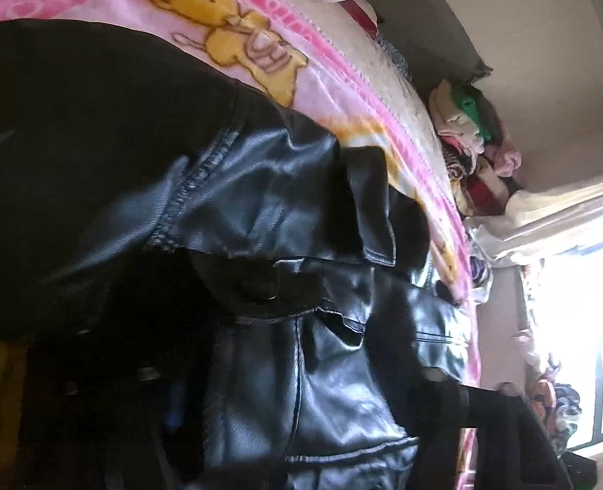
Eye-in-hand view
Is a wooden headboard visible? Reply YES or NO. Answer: NO.
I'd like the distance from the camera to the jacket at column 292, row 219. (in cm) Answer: Looks like 17.1 cm.
